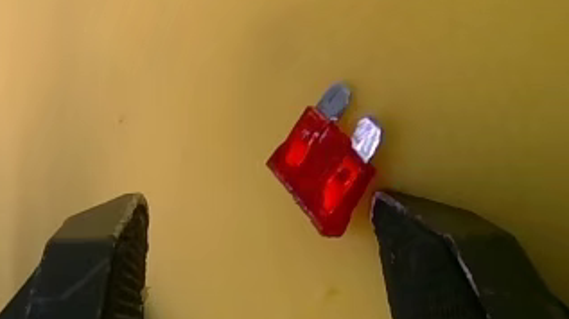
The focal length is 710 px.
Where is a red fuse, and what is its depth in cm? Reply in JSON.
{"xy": [320, 163], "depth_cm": 10.9}
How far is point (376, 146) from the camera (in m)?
0.103
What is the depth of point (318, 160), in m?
0.110
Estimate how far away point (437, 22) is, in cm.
9.5
